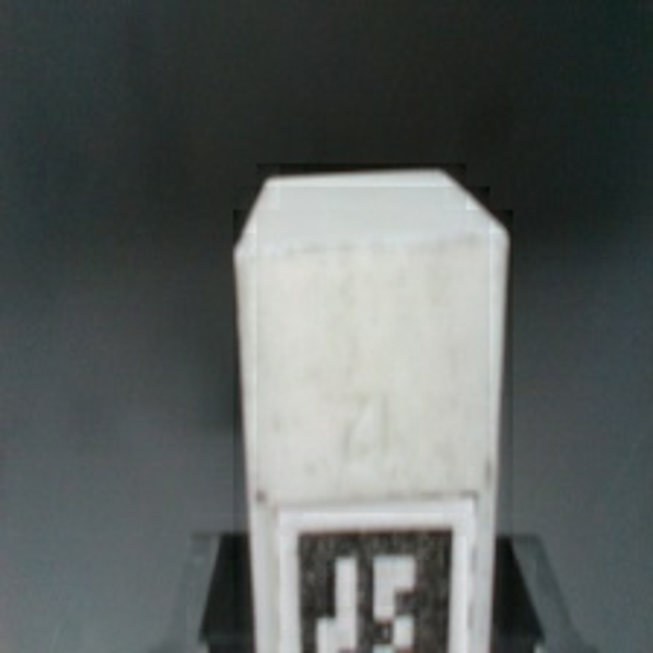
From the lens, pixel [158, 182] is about 9.3 centimeters away.
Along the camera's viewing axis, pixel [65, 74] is 8.9 centimeters out.
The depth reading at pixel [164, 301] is 9.6 centimeters.
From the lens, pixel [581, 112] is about 9.6 centimeters away.
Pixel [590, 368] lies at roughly 10.4 centimeters from the camera.
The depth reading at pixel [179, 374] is 9.8 centimeters.
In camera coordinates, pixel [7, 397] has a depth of 9.6 centimeters.
